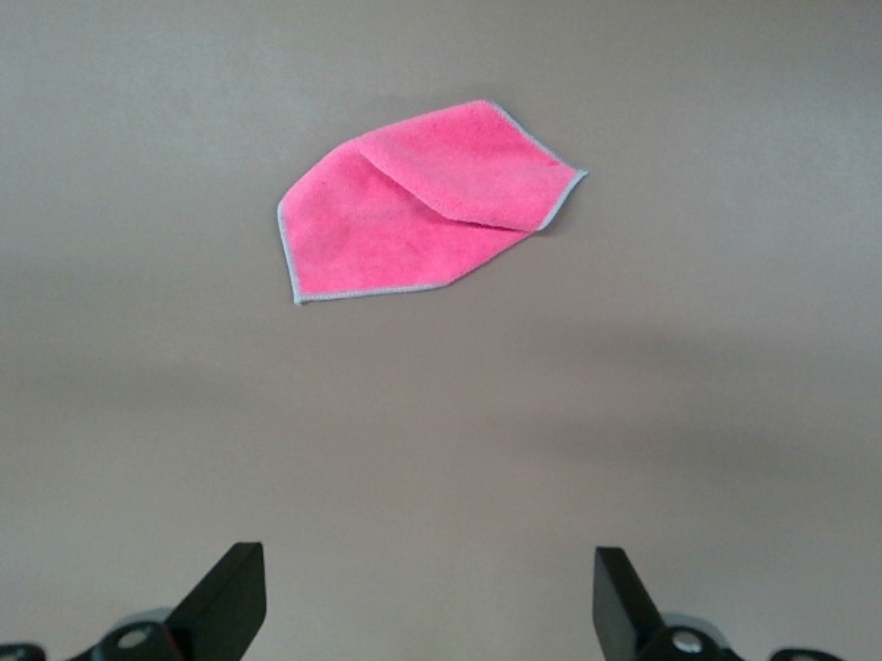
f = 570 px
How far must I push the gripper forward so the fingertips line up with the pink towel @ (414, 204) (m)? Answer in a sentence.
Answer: The forward distance from the fingertips along the gripper's pointing direction to the pink towel @ (414, 204) is 0.347 m.
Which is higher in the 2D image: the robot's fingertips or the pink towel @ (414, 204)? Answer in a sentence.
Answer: The pink towel @ (414, 204) is higher in the 2D image.
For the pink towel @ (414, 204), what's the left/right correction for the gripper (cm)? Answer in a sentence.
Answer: The lateral shift required before the jaws line up with the pink towel @ (414, 204) is 3.5 cm left.
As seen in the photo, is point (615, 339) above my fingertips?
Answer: Yes.
